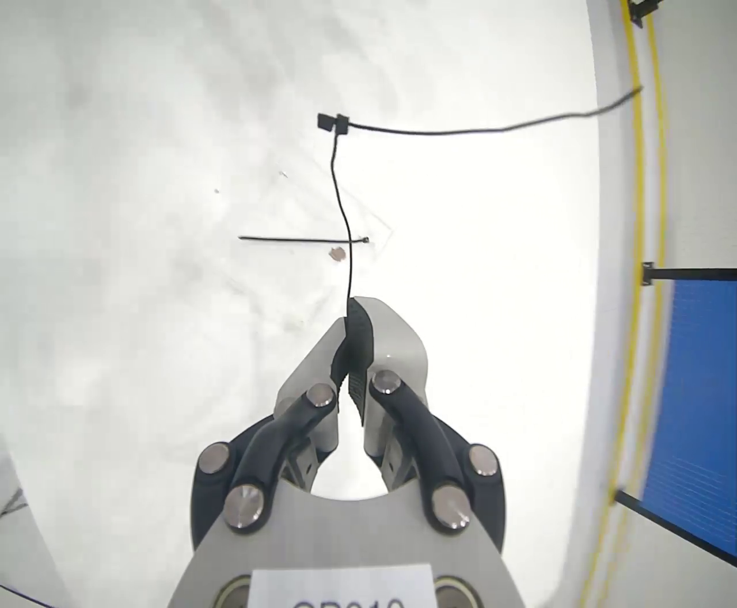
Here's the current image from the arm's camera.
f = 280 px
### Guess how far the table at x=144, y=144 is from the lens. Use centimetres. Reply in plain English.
The table at x=144, y=144 has a depth from the camera of 17.7 cm.

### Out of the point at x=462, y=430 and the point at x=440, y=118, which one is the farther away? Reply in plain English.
Of the point at x=462, y=430 and the point at x=440, y=118, the one sitting further away is the point at x=462, y=430.

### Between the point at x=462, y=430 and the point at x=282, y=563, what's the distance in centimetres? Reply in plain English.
A straight line from the point at x=462, y=430 to the point at x=282, y=563 would be 28.2 cm long.

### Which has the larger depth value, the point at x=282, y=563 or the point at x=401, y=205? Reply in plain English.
Of the point at x=282, y=563 and the point at x=401, y=205, the camera is farther from the point at x=401, y=205.

